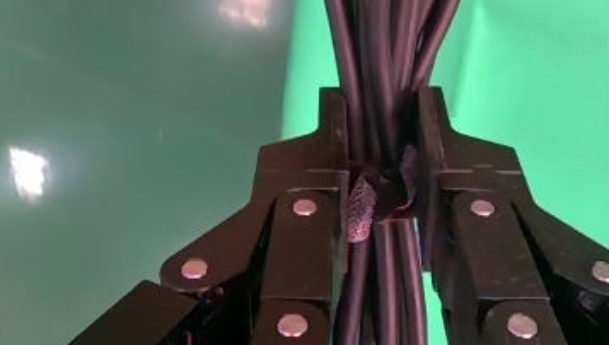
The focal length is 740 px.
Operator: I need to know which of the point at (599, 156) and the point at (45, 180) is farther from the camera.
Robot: The point at (45, 180).
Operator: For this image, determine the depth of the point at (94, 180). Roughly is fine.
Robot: 0.63 m.
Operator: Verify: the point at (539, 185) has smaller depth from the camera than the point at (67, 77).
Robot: Yep.
